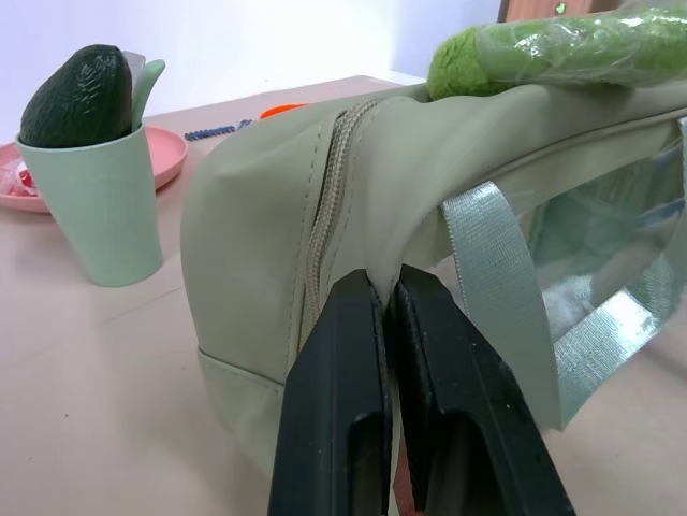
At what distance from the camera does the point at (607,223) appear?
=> 18.3 cm.
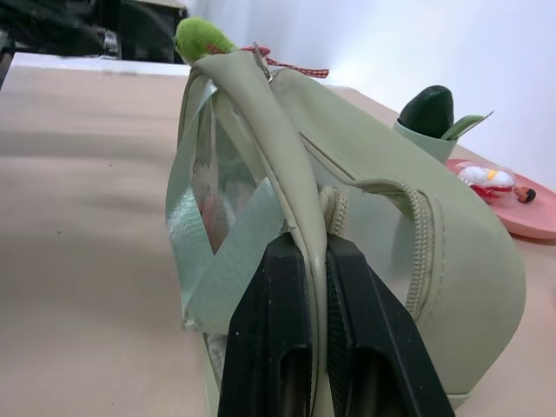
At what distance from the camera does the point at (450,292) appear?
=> 8.6 cm.
